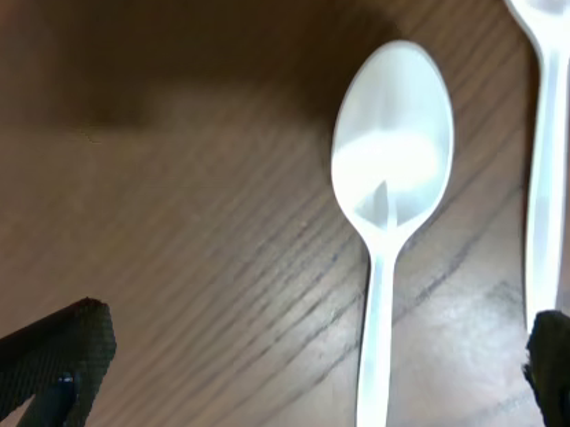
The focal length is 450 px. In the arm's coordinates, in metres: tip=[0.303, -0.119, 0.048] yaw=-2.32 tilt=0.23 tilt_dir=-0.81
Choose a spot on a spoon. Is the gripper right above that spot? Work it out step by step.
Spoon: at (393, 133)
Spot straight below the gripper: (315, 244)
Error right in the image ~ 0.023 m
Error up in the image ~ 0.039 m
Image right, in the arm's axes = (cos(yaw), sin(yaw)) = (cos(-2.32), sin(-2.32)) = (-0.681, -0.732)
Image up, in the arm's axes = (-sin(yaw), cos(yaw)) = (0.732, -0.681)
Move = error right * image right + error up * image up = 0.023 * (-0.681, -0.732) + 0.039 * (0.732, -0.681) = (0.013, -0.043) m
New position = tip + move = (0.303, -0.119) + (0.013, -0.043) = (0.316, -0.162) m
Distance to move = sqrt(0.013**2 + (-0.043)**2) = 0.045 m
Lined up (within 0.02 m)? 0.045 >= 0.02, so no
